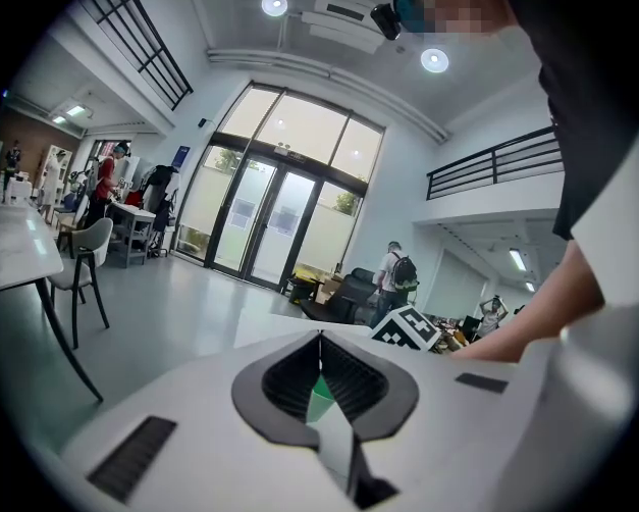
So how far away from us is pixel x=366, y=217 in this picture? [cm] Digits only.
286.5

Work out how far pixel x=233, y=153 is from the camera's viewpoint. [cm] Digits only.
257.9

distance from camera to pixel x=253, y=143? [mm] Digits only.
2565

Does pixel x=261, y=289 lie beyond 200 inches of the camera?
no

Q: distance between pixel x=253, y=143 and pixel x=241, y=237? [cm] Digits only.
193.9

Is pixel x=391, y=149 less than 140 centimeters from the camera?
no

